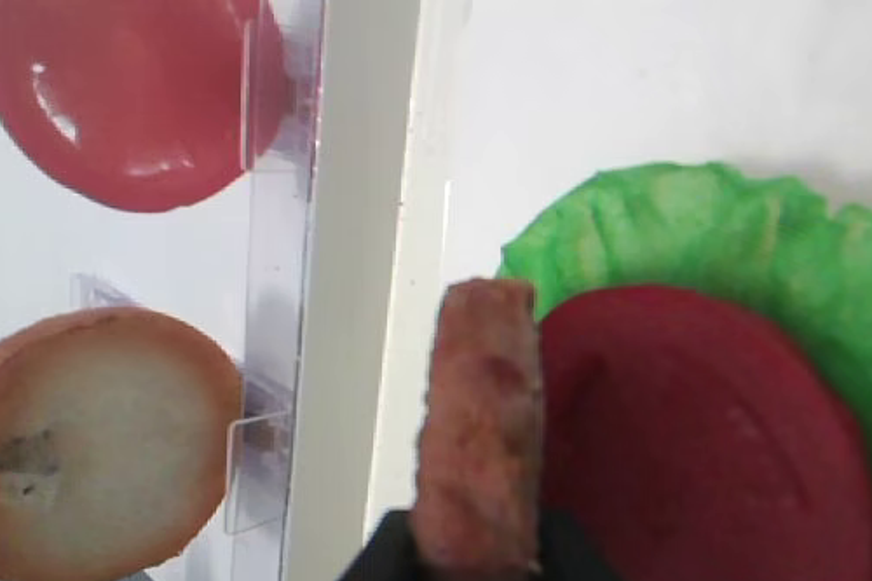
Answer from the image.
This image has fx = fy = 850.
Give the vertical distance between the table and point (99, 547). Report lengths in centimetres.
6.2
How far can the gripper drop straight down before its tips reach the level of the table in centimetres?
8.2
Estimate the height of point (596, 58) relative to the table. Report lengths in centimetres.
0.0
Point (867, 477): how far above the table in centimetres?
3.1
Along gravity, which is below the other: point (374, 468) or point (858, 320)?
point (374, 468)
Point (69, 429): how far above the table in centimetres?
6.9
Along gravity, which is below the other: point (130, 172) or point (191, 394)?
point (191, 394)
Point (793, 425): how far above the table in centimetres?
3.4
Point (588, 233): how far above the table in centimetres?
2.3
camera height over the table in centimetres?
16.2
